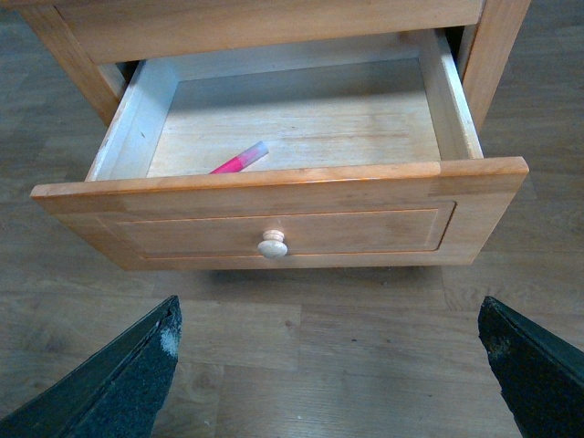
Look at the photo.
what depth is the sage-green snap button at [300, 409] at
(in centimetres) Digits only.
not in this picture
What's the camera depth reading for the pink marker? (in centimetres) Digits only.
40.2
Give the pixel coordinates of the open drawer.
[365, 229]
